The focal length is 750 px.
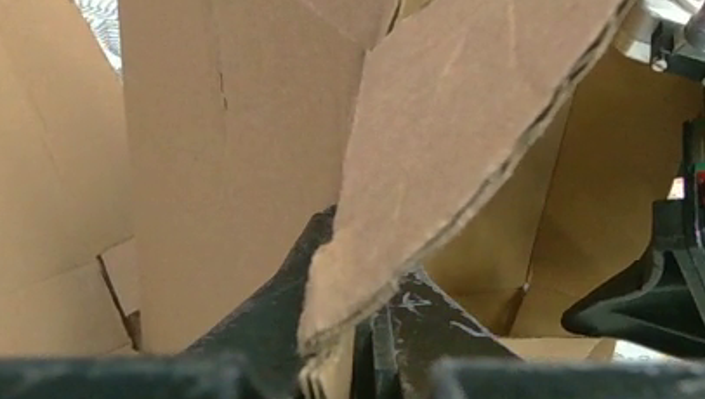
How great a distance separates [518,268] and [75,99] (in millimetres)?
309

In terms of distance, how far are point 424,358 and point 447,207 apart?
18 millimetres

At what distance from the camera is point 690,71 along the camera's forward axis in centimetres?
26.4

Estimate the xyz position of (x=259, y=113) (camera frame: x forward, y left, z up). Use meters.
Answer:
(0.166, 0.021, 0.019)

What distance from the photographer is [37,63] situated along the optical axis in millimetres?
518

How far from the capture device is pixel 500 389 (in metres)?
0.033

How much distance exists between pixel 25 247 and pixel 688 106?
35.9cm

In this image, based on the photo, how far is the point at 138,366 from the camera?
0.114ft

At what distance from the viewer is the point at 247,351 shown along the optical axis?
0.269 ft

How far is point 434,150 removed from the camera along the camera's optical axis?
0.260 feet

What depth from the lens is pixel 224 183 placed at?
0.192 metres

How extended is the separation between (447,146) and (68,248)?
0.393 m

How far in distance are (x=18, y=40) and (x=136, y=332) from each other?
10.22 inches

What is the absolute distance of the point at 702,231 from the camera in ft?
0.887

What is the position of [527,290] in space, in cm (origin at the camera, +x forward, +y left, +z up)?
(45.2, -10.5, -5.4)

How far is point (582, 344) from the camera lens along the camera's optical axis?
0.415 m

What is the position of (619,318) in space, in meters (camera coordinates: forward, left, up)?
(0.346, -0.123, -0.054)

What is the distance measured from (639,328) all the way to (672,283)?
0.047 m
